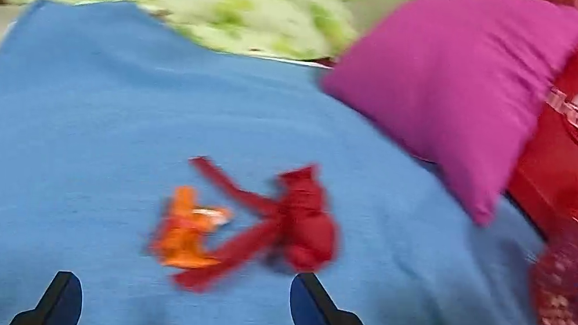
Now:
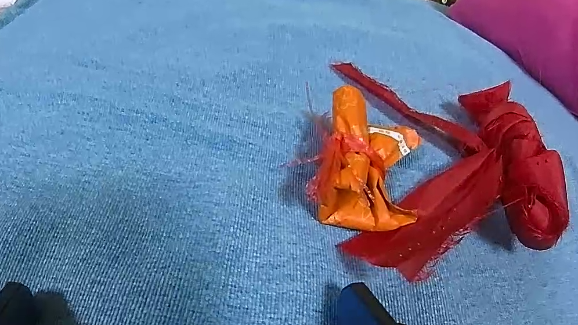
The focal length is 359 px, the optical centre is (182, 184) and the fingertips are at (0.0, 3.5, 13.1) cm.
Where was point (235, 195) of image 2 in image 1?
[116, 252]
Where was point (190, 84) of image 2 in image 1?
[94, 178]
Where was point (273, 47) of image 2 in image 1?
[154, 146]
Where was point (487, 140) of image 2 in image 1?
[282, 208]
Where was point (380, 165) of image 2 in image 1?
[201, 231]
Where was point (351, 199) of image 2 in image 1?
[176, 252]
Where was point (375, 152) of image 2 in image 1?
[197, 225]
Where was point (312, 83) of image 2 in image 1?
[176, 175]
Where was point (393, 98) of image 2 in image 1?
[229, 181]
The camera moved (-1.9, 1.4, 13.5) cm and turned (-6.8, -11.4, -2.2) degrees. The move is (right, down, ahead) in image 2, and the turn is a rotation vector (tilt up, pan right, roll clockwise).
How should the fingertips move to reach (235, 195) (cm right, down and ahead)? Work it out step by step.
Match in image 1: (116, 252)
Lens distortion: too large to triangulate
Depth ~ 14.3 cm
Right of the camera = (x - centre x) * depth / focal length = (235 - 182) * 14.3 / 359 = 2.1 cm
Down from the camera = (y - centre y) * depth / focal length = (195 - 184) * 14.3 / 359 = 0.4 cm
Offset = (right, down, depth) - fingertips = (2.1, 0.4, 14.3) - (0.0, 3.5, 13.1) = (2.1, -3.1, 1.2) cm
Between the fingers? no
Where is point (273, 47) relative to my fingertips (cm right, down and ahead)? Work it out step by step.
Match in image 1: (154, 146)
Lens distortion: too large to triangulate
Depth ~ 23.9 cm
Right of the camera ~ 6.5 cm
Down from the camera ~ -9.9 cm
Offset = (right, down, depth) - fingertips = (6.5, -9.9, 23.9) - (0.0, 3.5, 13.1) = (6.5, -13.4, 10.8) cm
Between the fingers? no
